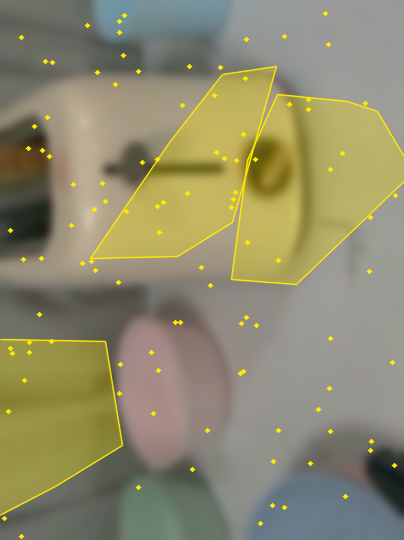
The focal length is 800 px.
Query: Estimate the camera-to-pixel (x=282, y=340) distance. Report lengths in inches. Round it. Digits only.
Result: 22
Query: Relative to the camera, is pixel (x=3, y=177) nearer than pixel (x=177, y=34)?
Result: yes
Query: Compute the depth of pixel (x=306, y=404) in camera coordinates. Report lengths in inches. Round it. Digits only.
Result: 21
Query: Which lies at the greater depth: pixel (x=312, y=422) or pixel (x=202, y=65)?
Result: pixel (x=202, y=65)
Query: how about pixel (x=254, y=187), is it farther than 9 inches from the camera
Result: yes
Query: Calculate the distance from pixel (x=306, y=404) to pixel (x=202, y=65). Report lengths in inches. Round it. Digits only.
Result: 11
